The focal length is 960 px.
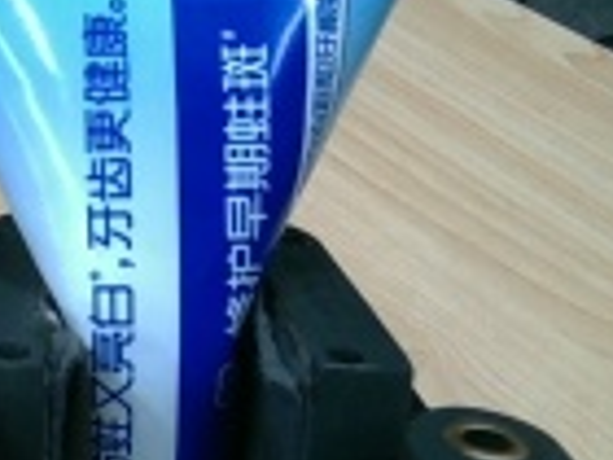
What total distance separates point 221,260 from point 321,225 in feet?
0.91

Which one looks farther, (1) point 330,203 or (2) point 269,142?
(1) point 330,203

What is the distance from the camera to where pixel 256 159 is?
0.07 metres

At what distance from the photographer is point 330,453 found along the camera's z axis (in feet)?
0.25

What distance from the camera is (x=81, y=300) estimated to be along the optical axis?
7.7cm

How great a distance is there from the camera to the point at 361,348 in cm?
7.9

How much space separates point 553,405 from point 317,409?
256 mm

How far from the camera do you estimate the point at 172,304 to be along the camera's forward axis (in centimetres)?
7.8

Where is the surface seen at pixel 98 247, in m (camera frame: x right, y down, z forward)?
(-0.016, 0.001, 0.075)

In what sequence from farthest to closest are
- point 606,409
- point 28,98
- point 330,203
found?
point 330,203 > point 606,409 > point 28,98

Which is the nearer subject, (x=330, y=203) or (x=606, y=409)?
(x=606, y=409)

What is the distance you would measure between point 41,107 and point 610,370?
11.30 inches

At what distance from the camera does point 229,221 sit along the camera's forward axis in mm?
76

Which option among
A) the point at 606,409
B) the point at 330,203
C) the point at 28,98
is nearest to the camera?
the point at 28,98

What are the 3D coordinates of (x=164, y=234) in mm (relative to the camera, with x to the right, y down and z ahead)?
(-11, 0, 75)

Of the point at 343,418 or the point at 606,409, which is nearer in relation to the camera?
the point at 343,418

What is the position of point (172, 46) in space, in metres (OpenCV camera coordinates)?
(-0.010, -0.013, 0.070)

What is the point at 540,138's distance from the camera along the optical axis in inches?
15.46

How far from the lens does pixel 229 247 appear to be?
77 mm

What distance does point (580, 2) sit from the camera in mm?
1499

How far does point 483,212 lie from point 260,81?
299 mm

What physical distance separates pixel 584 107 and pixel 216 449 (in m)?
0.35

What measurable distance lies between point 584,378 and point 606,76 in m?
0.14
